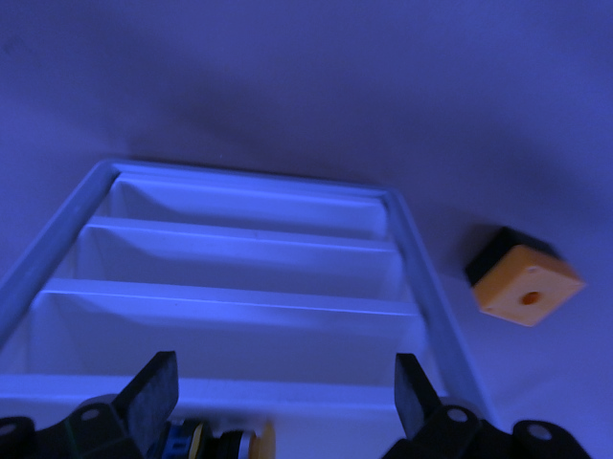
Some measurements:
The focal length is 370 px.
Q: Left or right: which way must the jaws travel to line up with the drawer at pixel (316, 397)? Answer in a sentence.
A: To grasp the drawer at pixel (316, 397), the jaws have to slide right.
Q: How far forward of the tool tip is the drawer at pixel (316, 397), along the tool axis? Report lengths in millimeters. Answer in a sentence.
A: Ignoring sideways offset, the drawer at pixel (316, 397) is ahead of the fingertips along the tool axis by 35 mm.
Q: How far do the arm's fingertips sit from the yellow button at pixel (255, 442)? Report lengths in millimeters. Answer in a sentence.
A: The yellow button at pixel (255, 442) sits 74 mm from the gripper's fingertips.
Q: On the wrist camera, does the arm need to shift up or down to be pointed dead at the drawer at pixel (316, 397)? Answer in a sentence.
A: To point straight at the drawer at pixel (316, 397), the robot's hand shifts in its camera picture down.
